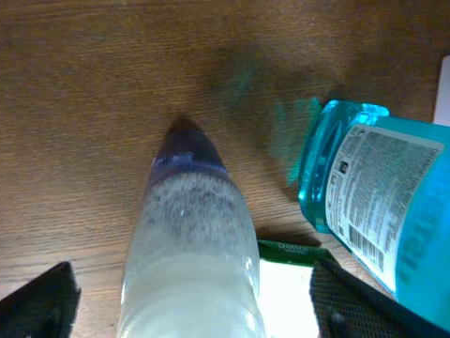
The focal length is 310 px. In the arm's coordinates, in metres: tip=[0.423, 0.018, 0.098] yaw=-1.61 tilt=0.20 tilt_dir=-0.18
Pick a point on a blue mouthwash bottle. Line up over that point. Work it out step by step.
Blue mouthwash bottle: at (397, 178)
Going straight down, the gripper lands at: (191, 179)
Error right in the picture ≈ 0.080 m
Error up in the picture ≈ 0.024 m
Picture right, in the arm's axes = (cos(yaw), sin(yaw)) = (cos(-1.61), sin(-1.61)) = (-0.039, -0.999)
Picture up, in the arm's axes = (-sin(yaw), cos(yaw)) = (0.999, -0.039)
Move = error right × picture right + error up × picture up = 0.080 × (-0.039, -0.999) + 0.024 × (0.999, -0.039) = (0.021, -0.081) m
New position = tip + move = (0.423, 0.018) + (0.021, -0.081) = (0.444, -0.063) m
Length of the move = √(0.021² + (-0.081)²) = 0.084 m
Lined up to begin with (within 0.02 m)? 0.084 ≥ 0.02, so no
